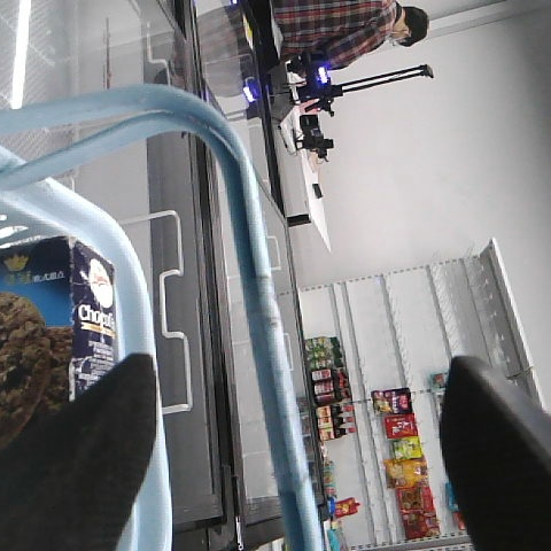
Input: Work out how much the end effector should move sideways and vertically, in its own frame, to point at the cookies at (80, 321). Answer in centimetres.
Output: The gripper should go 9.5cm left and 4.6cm down.
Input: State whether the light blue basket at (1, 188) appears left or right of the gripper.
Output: My answer: left.
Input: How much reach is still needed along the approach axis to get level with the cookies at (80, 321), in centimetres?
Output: 11.6cm.
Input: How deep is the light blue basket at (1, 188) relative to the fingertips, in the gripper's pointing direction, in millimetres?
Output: Something like 127mm.
